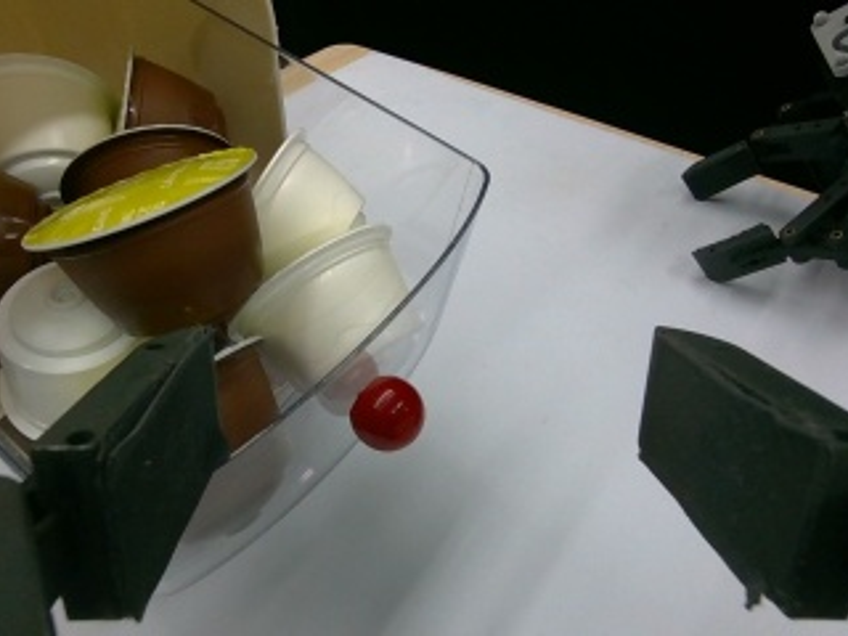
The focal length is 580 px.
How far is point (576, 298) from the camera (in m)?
0.324
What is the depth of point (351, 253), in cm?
14.1
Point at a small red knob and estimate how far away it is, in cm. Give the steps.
Location: (388, 412)
Edge pixels: (351, 414), (422, 414)
Apparent size = 422 - 351 = 71 px
Physical size: about 1.7 cm
Depth = focal length * physical size / apparent size = 580 * 1.7 / 71 = 13.9 cm
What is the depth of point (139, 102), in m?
0.166
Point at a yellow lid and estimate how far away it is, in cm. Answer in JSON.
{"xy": [144, 200], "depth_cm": 11.6}
